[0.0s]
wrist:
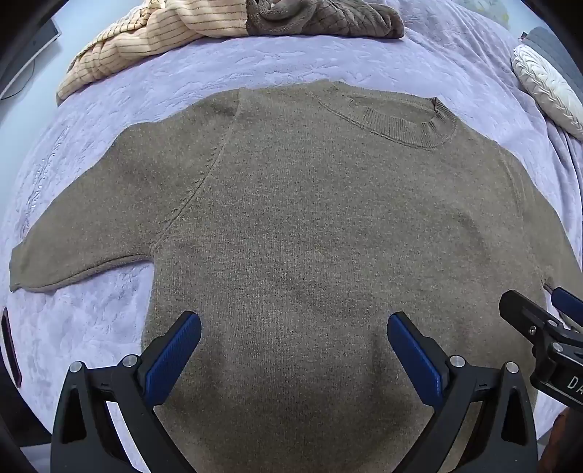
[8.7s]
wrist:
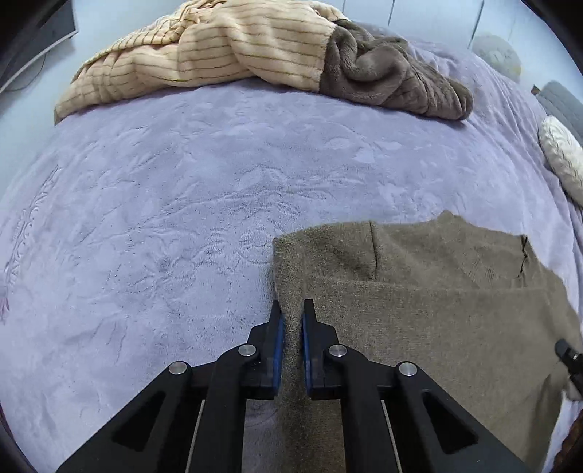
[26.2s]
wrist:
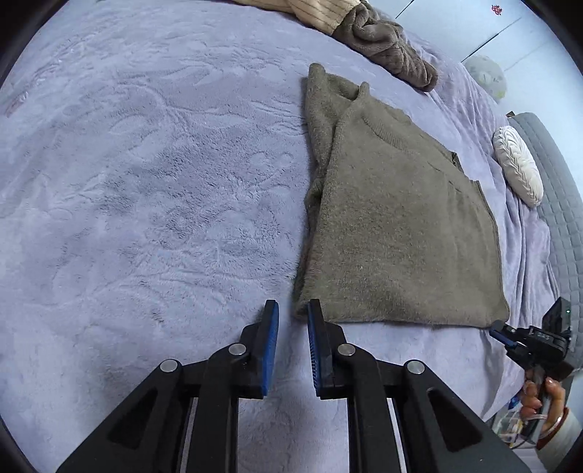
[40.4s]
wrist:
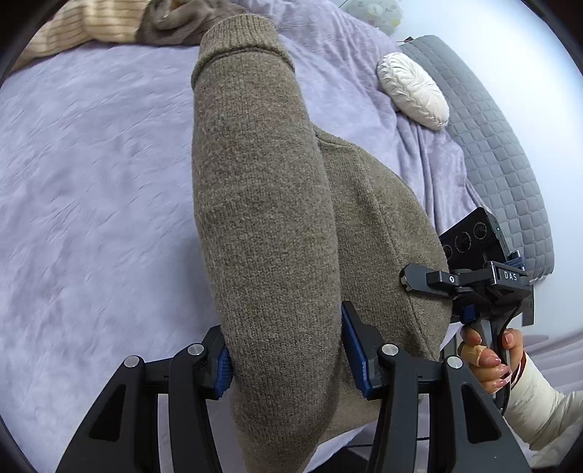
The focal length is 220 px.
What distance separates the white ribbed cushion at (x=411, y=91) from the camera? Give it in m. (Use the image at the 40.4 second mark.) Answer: 0.557
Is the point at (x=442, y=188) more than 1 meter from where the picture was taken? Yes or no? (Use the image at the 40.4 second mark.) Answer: No
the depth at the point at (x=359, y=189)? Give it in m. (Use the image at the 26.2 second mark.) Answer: 0.163
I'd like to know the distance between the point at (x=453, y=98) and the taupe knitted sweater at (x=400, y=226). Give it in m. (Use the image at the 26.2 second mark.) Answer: 0.827
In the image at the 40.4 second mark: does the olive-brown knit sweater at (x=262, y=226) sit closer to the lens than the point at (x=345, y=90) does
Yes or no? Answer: Yes
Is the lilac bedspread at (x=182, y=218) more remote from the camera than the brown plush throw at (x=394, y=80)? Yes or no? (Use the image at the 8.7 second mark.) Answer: No
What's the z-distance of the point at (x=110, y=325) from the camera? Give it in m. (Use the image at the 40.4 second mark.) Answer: 0.146
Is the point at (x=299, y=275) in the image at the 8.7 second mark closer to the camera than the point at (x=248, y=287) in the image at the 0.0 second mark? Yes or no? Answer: Yes
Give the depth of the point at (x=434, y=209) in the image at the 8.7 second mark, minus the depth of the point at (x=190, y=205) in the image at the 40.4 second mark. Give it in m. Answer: -0.036
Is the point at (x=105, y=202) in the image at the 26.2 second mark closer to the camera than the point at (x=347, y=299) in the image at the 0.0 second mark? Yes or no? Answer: Yes
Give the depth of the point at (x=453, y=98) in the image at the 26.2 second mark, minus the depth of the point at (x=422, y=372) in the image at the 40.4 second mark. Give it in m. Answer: 0.468
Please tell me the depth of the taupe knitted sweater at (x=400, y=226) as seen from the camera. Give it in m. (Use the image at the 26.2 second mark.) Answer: 0.172
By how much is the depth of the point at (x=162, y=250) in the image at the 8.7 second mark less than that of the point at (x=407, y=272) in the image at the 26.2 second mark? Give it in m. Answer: 0.026
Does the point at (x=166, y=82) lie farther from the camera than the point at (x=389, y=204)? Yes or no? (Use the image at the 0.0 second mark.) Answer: Yes
